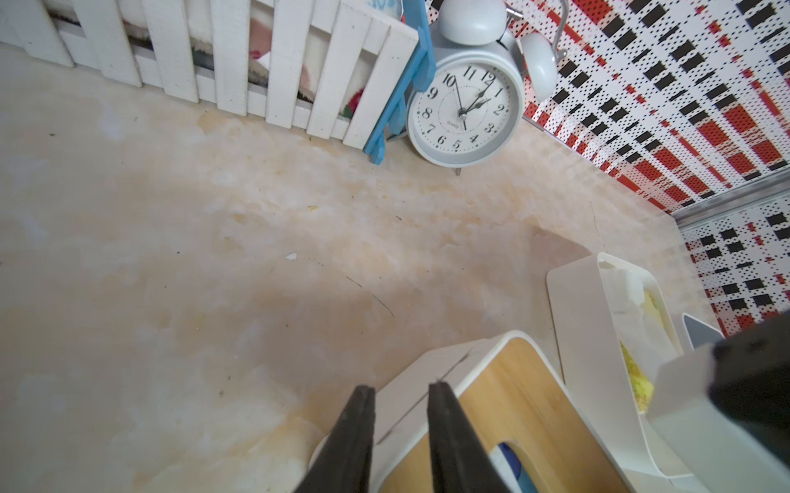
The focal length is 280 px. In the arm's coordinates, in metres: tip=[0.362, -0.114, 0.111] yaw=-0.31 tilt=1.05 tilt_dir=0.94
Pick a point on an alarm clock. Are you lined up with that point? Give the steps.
Alarm clock: pixel (465, 115)
Spot straight below the gripper: (322, 402)
Gap right in the picture: about 0.078 m
Gap up in the picture: about 0.208 m
Picture right, in the arm's axes = (cos(yaw), sin(yaw)) = (cos(-0.31), sin(-0.31)) = (0.952, -0.305)
Picture up, in the arm's axes = (-sin(yaw), cos(yaw)) = (0.305, 0.952)
Move = gap right * picture right + gap up * picture up = 0.078 * (0.952, -0.305) + 0.208 * (0.305, 0.952) = (0.138, 0.174) m
Target = tip + move = (0.362, -0.114) + (0.138, 0.174) = (0.500, 0.060) m
Length of the move = sqrt(0.138^2 + 0.174^2) = 0.222 m
Lined up (within 0.02 m)? 0.222 >= 0.02, so no
